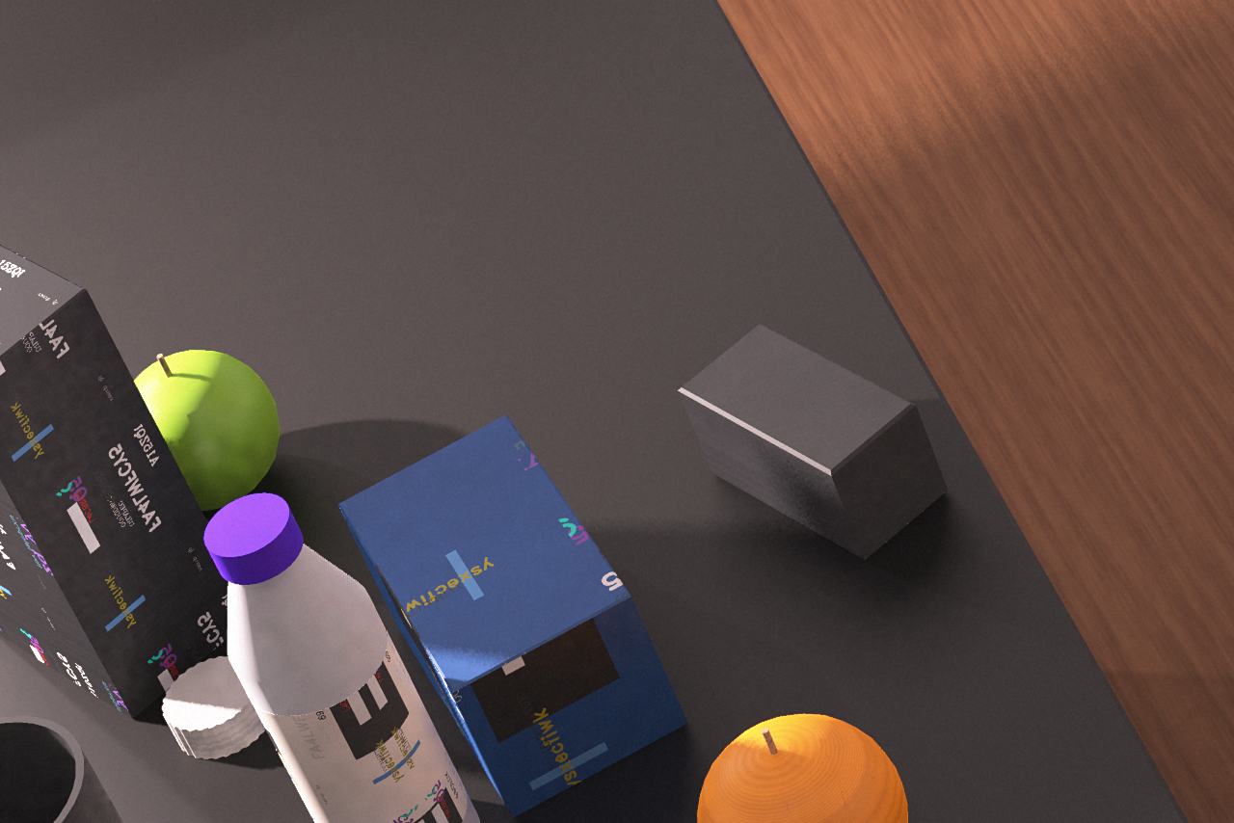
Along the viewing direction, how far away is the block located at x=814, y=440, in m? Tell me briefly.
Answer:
The block located at x=814, y=440 sits about 1.61 m away.
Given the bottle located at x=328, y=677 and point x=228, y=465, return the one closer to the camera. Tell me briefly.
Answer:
The bottle located at x=328, y=677 sits closer.
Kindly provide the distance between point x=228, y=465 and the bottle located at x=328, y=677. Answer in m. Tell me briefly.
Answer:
It comes to 0.25 m.
